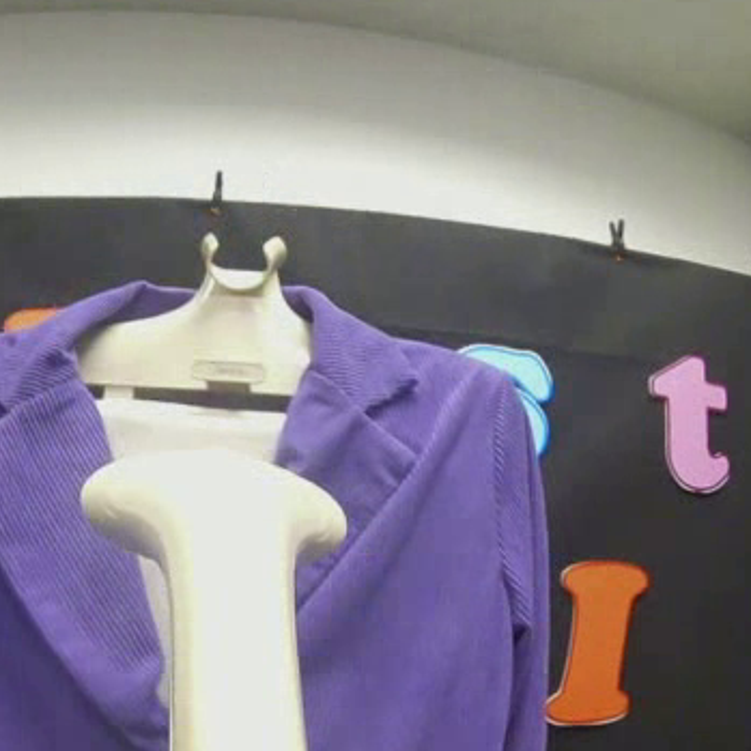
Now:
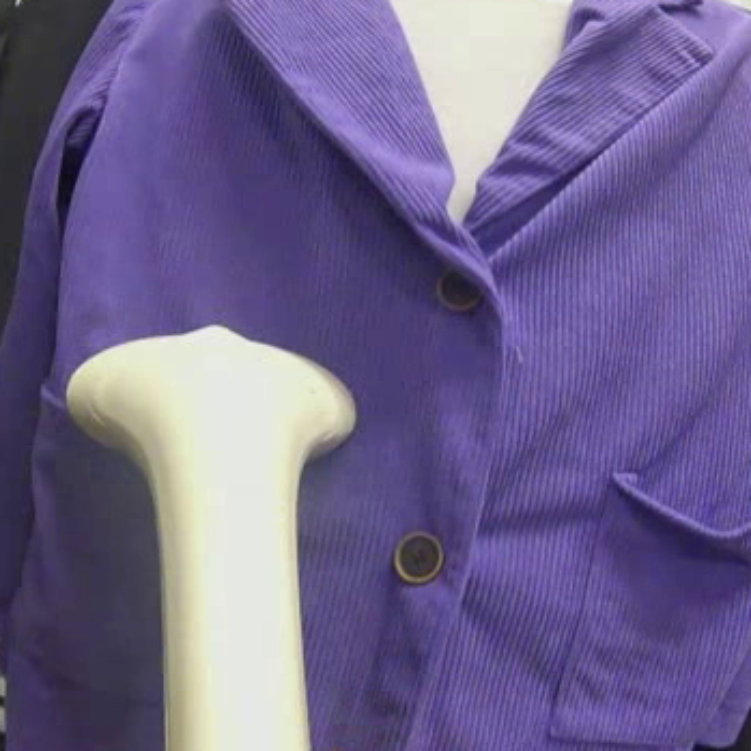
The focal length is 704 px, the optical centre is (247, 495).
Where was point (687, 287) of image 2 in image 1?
[373, 717]
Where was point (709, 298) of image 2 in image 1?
[392, 723]
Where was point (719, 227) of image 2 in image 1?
[405, 654]
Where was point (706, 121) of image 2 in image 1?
[400, 547]
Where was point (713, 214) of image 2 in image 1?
[399, 643]
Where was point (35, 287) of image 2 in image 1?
out of view
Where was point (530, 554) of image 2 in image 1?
out of view
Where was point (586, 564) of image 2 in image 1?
out of view
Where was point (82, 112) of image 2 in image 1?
out of view
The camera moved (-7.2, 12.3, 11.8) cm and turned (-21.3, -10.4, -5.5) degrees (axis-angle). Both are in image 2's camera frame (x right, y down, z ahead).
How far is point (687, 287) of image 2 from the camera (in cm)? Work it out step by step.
In image 1: (373, 717)
Lens distortion: too large to triangulate
Depth by eye ≈ 27.1 cm
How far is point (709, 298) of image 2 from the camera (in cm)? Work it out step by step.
In image 1: (392, 723)
Lens distortion: too large to triangulate
Depth by eye ≈ 26.7 cm
